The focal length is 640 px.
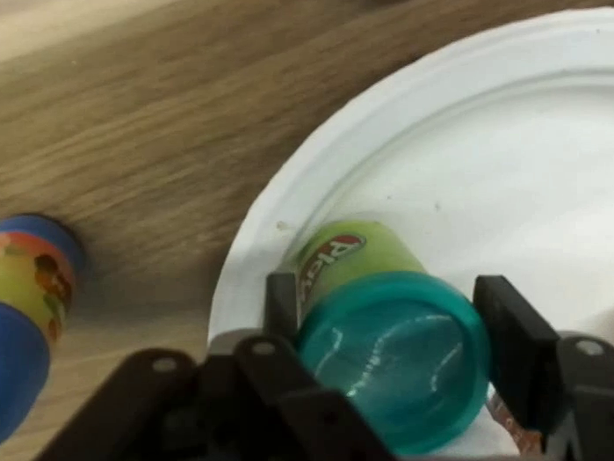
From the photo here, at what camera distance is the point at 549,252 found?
228 millimetres

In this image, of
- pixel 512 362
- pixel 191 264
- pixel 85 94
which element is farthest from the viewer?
pixel 191 264

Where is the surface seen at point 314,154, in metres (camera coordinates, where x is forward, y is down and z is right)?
(0.178, -0.021, 0.002)

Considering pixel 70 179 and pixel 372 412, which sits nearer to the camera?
pixel 372 412

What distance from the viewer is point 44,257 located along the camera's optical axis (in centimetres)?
17.8

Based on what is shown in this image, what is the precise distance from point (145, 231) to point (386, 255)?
80 millimetres

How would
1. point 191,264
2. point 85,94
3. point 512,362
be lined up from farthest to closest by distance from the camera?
point 191,264 > point 85,94 > point 512,362

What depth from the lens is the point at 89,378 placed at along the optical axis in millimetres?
226

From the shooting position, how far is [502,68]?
0.175m

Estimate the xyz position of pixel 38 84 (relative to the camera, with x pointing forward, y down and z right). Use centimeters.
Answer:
(18.0, -4.2, -7.7)

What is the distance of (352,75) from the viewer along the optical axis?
7.59 inches

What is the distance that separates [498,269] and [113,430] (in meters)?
0.163

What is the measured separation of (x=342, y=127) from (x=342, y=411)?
0.095m

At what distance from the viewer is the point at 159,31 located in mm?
179

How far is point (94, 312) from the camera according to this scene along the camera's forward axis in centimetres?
21.4

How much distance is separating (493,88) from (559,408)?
0.093m

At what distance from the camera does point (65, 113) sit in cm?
18.5

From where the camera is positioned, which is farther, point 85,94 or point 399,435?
point 85,94

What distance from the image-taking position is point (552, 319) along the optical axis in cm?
24.2

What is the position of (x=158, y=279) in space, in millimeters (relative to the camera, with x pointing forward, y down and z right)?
(213, 16, -50)

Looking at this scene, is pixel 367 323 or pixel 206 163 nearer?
pixel 367 323
